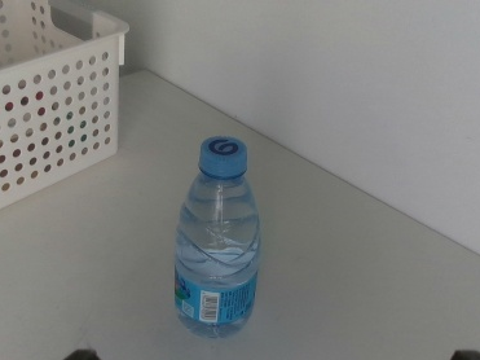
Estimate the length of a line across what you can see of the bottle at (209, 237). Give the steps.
Real size ≈ 6.0 cm
Edge pixels: (176, 237), (259, 237)
Size in pixels = 259 − 176 = 83 px
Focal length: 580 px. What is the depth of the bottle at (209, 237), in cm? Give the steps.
Distance from the camera = focal length × real size / size in pixels = 580 × 6.0 / 83 = 41.9 cm
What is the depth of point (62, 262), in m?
0.527
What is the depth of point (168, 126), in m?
0.738
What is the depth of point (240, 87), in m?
0.717
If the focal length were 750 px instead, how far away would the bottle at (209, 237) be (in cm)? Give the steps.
Distance from the camera = focal length × real size / size in pixels = 750 × 6.0 / 83 = 54.2 cm
